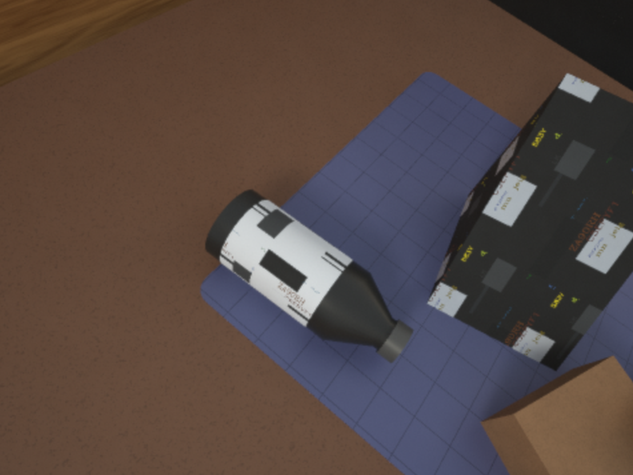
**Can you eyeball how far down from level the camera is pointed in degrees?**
Approximately 60 degrees

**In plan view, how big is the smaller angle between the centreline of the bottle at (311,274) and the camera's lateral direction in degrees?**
Approximately 35 degrees

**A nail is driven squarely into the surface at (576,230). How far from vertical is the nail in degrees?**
Approximately 50 degrees

